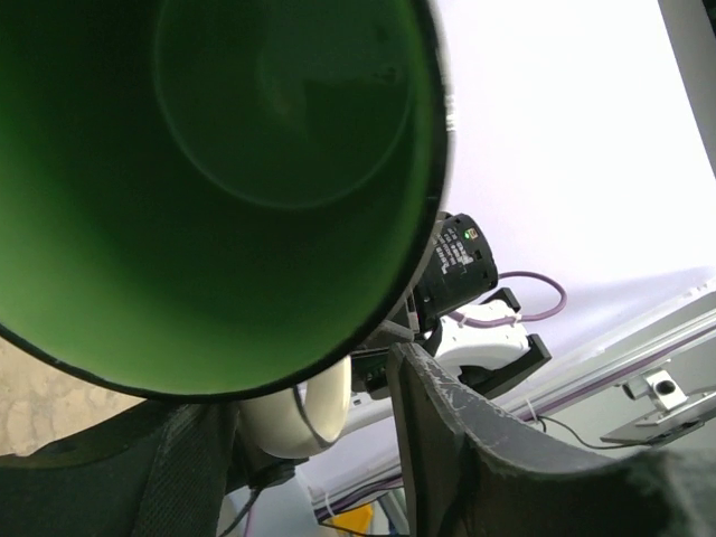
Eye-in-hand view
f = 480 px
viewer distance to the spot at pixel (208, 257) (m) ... 0.120
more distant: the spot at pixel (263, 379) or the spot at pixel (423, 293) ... spot at pixel (423, 293)
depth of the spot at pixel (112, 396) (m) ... 0.495
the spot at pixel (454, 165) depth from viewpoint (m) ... 0.813
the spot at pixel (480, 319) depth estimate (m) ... 0.461
